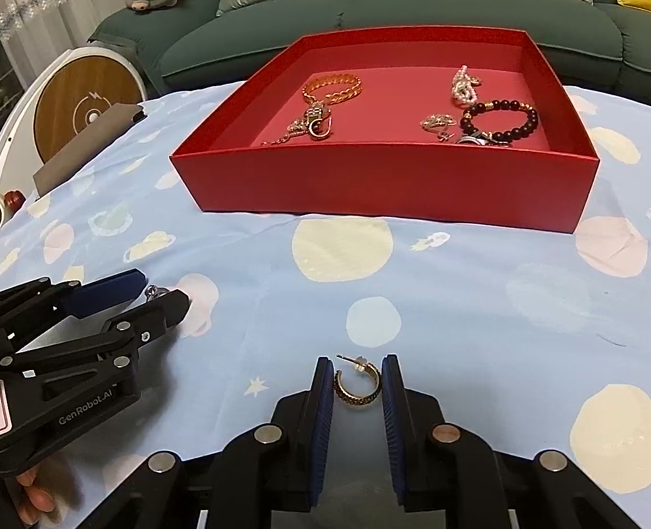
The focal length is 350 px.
How far is the surface at (233, 105) from me, looking through this camera? In cm, please. Leave out the unit. 25.3
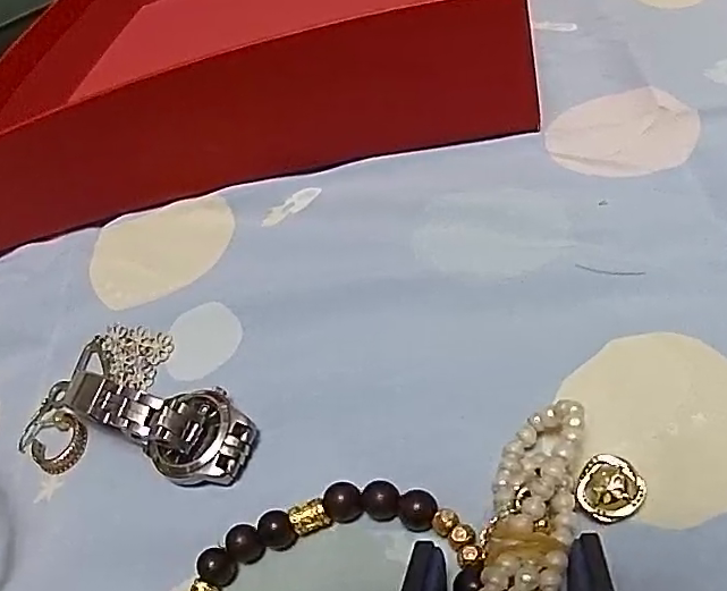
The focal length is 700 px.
How far is the surface at (306, 407) from me, looking through this camera? In cm, please. Leave out the unit. 16.3
